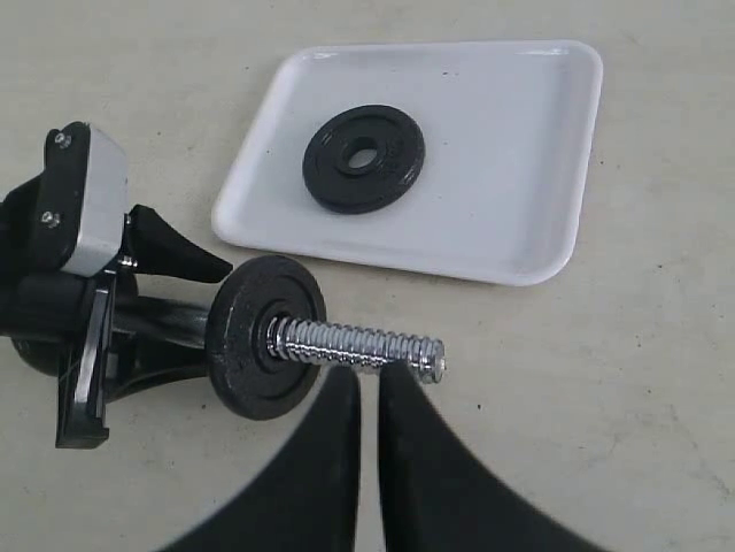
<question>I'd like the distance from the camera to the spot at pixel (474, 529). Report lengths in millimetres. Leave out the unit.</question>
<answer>63</answer>
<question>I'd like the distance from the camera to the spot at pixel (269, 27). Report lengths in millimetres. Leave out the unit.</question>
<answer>539</answer>
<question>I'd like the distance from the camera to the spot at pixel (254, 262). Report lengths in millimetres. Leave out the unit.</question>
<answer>301</answer>
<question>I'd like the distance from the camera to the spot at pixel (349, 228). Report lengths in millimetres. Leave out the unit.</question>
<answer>397</answer>
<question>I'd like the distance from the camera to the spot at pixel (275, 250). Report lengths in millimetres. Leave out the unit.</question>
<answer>405</answer>
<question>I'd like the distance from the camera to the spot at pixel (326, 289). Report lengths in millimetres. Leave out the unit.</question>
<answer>380</answer>
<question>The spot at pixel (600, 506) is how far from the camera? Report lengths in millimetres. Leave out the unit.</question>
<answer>274</answer>
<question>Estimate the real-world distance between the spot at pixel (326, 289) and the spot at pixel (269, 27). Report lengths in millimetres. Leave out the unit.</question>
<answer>293</answer>
